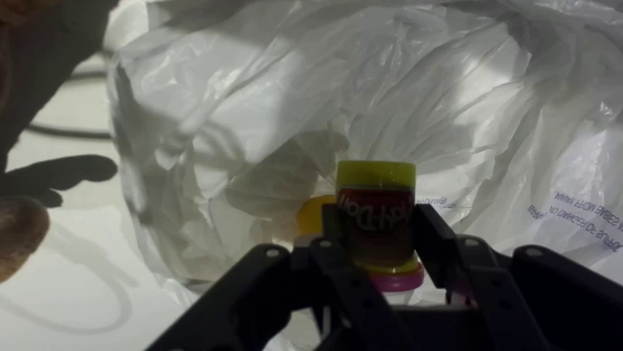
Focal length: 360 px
closest to lens, the point at (461,271) or the yellow-green cup near (376,176):
the point at (461,271)
lens-to-point at (195,154) distance:
19.1 cm
the point at (227,69) / the yellow-green cup near (376,176) distance:
9.2 cm
the point at (227,69) observed depth:
18.0 cm
the point at (68,206) camera depth:
20.9 cm
farther from lens, the point at (14,263) or the point at (29,71):
the point at (29,71)
